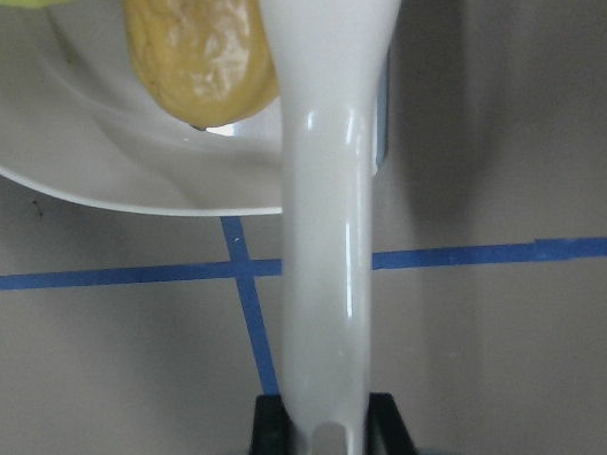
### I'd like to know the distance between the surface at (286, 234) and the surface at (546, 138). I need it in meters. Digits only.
0.134

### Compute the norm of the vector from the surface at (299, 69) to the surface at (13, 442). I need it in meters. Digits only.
0.365

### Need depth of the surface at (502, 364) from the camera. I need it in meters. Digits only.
0.274

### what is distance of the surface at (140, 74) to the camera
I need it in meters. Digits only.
0.172

